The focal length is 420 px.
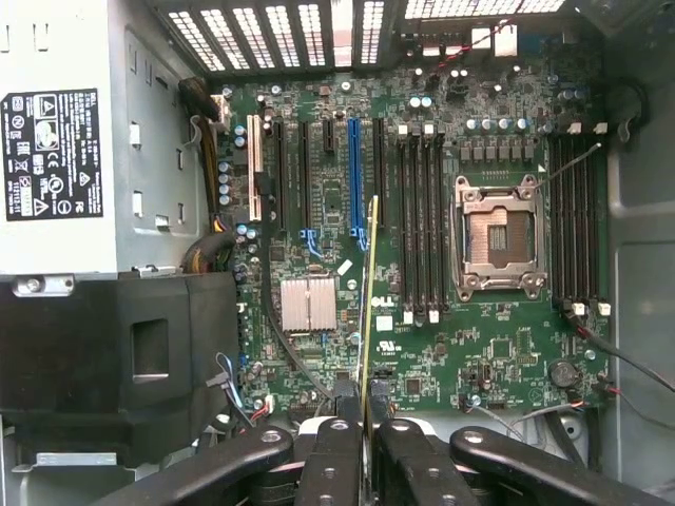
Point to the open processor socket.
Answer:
(498, 233)

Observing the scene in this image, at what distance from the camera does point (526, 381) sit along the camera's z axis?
0.345 meters

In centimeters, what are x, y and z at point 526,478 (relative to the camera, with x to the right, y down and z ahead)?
(4.0, 4.7, 8.7)

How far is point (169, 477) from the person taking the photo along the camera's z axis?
0.082 meters

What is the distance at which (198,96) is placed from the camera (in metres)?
0.282

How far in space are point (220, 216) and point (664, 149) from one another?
325 millimetres

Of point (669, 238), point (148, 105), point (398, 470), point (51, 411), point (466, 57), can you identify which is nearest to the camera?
point (398, 470)

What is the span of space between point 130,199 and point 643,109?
0.353 meters

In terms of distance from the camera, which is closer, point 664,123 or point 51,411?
point 51,411

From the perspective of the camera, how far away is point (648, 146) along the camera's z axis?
11.87 inches

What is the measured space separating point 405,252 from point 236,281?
143mm

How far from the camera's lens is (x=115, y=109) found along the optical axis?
8.32 inches

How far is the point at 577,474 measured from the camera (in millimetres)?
85

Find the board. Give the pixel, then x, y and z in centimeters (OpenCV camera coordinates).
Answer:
(422, 348), at (7.2, 7.6, 34.7)

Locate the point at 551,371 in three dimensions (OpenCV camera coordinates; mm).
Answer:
(177, 93, 339)

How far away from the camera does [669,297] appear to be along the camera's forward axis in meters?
0.283

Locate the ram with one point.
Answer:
[369, 305]

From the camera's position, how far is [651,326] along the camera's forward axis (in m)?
0.301

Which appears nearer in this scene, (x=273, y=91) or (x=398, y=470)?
(x=398, y=470)

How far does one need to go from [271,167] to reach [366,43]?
0.121 m
